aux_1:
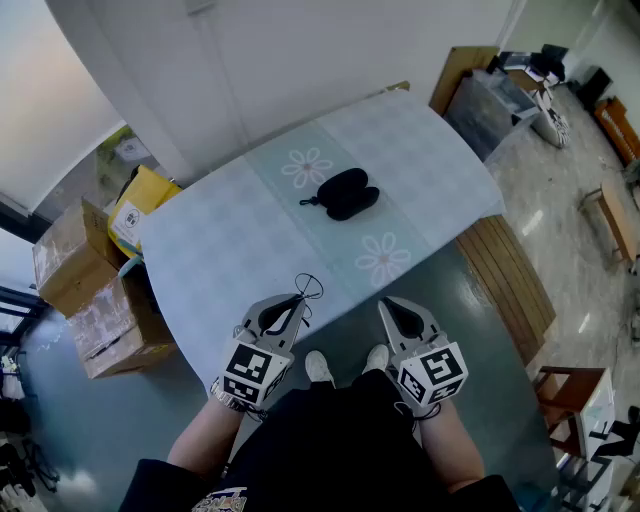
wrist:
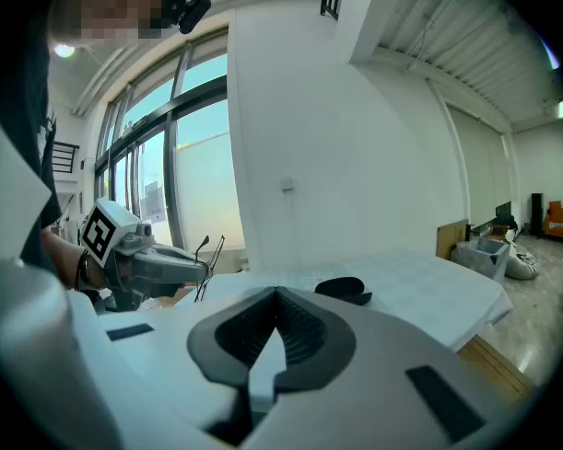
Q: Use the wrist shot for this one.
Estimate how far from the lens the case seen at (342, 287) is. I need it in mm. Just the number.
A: 439
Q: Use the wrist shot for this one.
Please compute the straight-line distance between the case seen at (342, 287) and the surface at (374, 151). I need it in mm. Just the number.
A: 1009
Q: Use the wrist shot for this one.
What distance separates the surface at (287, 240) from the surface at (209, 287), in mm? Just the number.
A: 583
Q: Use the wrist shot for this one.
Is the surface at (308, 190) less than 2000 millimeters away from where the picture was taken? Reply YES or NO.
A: YES
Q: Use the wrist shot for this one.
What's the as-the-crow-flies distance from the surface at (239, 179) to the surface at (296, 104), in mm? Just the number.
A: 747
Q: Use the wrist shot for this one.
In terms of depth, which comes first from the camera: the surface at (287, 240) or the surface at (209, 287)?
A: surface at (209, 287)
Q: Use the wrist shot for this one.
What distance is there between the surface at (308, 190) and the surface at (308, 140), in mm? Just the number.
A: 376
